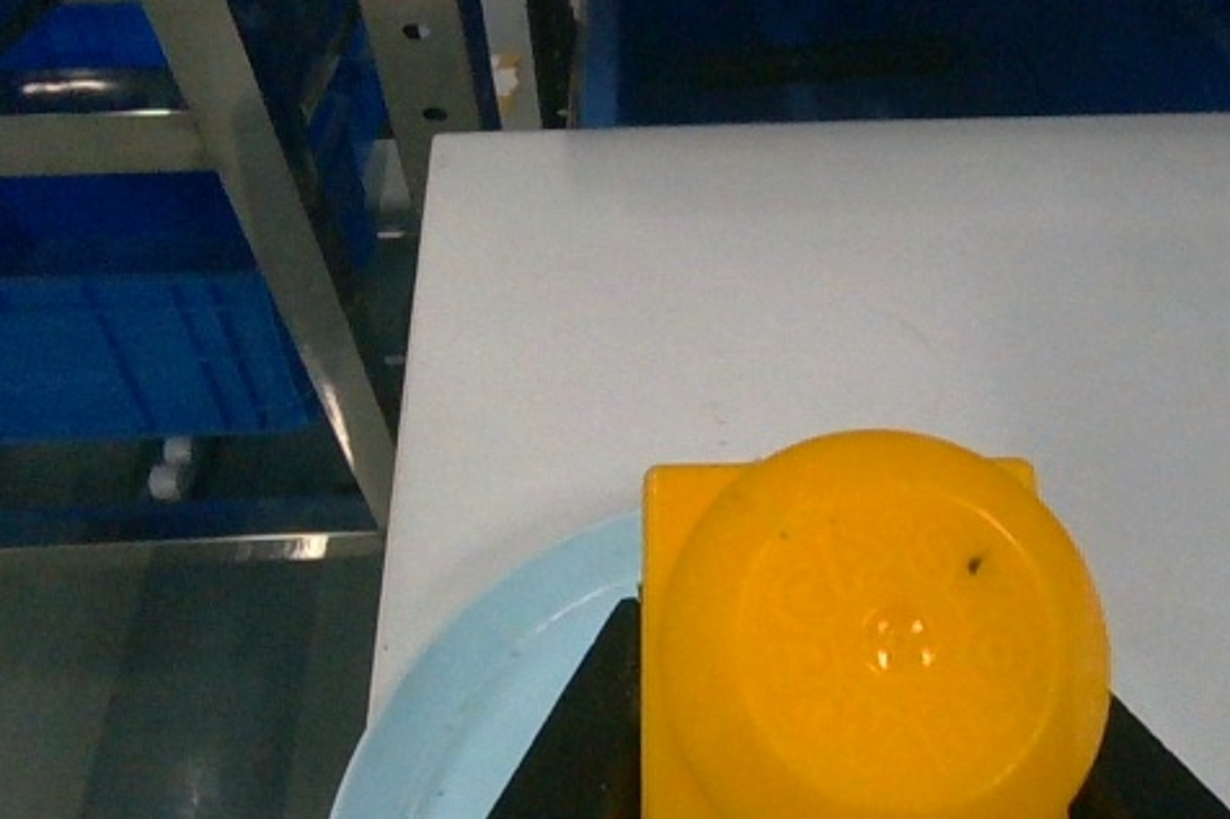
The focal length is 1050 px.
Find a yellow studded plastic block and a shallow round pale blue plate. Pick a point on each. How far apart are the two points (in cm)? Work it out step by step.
Yellow studded plastic block: pixel (879, 693), depth ≈ 6.2 cm
Shallow round pale blue plate: pixel (453, 732), depth ≈ 24.8 cm
Difference in the image plane ≈ 9.3 cm
Depth difference = 24.8 − 6.2 = 18.6 cm
Distance = √(difference in the image plane² + depth difference²) = √(9.3² + 18.6²) = 20.8 cm
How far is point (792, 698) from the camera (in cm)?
6.2
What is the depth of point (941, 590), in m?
0.065
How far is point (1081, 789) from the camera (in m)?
0.072
